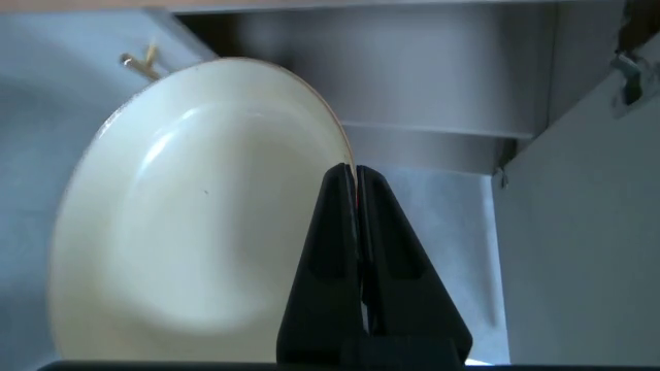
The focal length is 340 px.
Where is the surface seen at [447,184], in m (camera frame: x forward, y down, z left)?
(0.844, 0.000, -0.294)

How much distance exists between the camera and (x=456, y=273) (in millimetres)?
810

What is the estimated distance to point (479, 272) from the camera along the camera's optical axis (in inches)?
31.37

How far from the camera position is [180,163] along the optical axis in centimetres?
18.8

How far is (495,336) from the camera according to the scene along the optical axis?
0.764 m

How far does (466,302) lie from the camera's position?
0.792 meters

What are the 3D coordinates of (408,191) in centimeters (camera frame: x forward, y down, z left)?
(86.9, 1.6, -20.4)

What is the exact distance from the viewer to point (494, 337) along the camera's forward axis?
76.7cm

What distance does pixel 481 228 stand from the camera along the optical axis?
80.9 centimetres

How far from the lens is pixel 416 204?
2.821 ft

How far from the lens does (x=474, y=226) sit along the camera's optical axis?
0.813 meters
